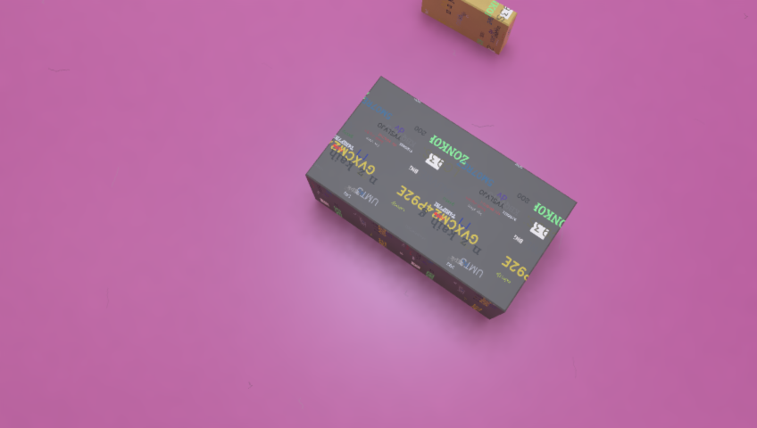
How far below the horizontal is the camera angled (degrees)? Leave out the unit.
76
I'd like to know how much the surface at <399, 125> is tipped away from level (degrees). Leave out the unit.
0
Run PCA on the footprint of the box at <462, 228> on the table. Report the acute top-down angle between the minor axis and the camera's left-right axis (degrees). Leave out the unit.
51
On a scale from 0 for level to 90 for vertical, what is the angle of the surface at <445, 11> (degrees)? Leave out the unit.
90
